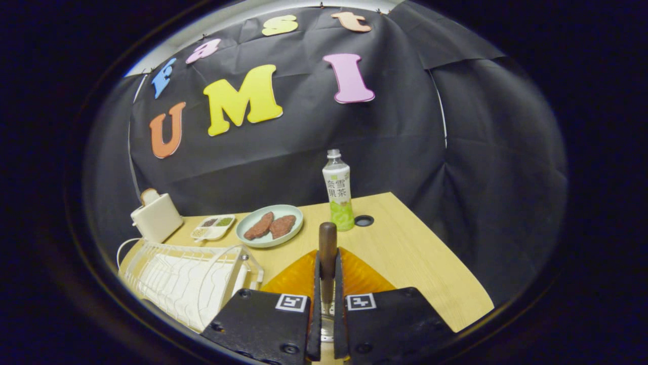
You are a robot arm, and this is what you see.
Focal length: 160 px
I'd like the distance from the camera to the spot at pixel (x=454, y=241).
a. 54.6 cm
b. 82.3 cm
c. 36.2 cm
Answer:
a.
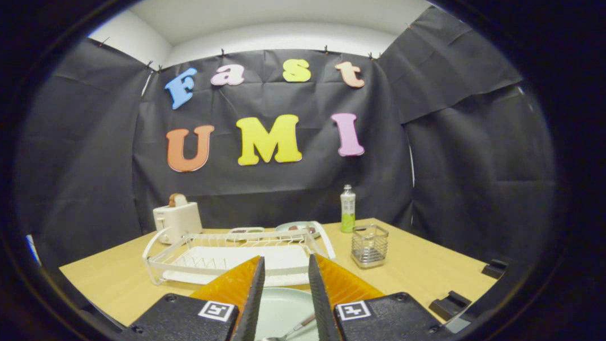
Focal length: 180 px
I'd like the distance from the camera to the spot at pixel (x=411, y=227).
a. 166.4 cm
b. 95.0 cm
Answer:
b.
